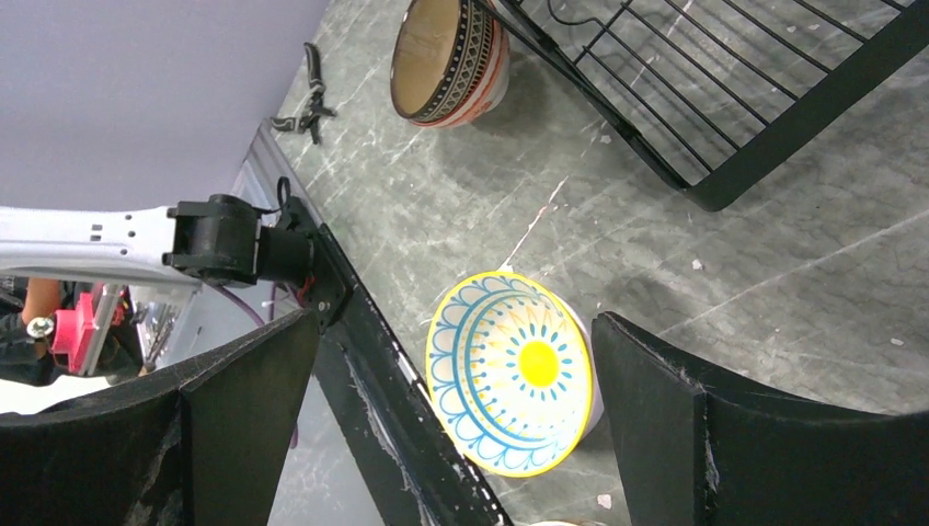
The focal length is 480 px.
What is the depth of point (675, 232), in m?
0.299
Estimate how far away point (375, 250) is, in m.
0.505
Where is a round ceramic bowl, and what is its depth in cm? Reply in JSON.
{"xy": [511, 377], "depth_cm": 33.1}
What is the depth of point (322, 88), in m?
0.629
